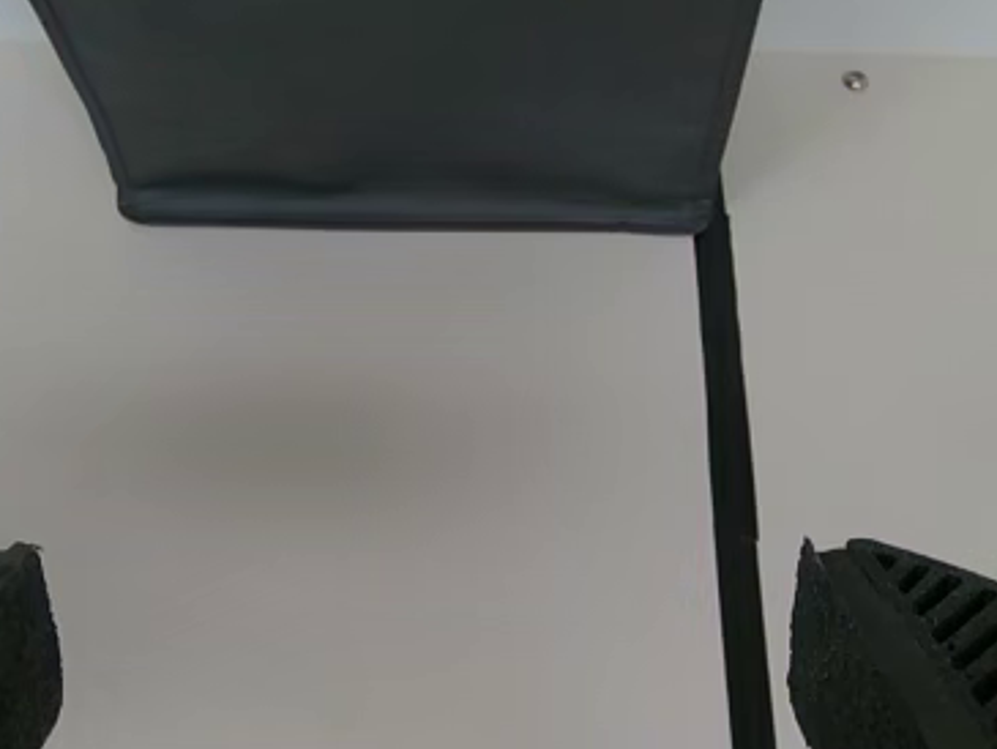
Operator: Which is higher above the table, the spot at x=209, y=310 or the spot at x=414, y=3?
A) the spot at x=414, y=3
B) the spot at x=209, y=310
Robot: A) the spot at x=414, y=3
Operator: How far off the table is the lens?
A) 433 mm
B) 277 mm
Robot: A) 433 mm
